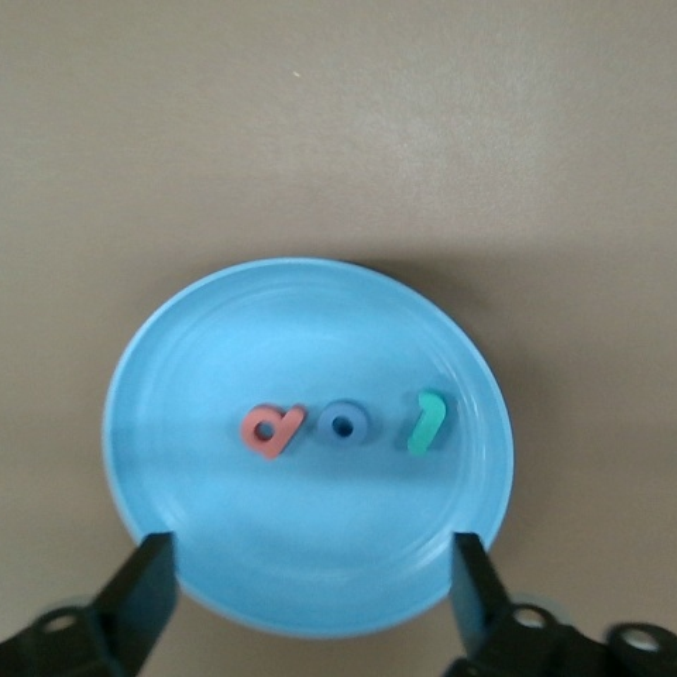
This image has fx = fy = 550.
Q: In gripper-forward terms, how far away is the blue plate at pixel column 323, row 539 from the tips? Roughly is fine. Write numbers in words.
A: twelve centimetres
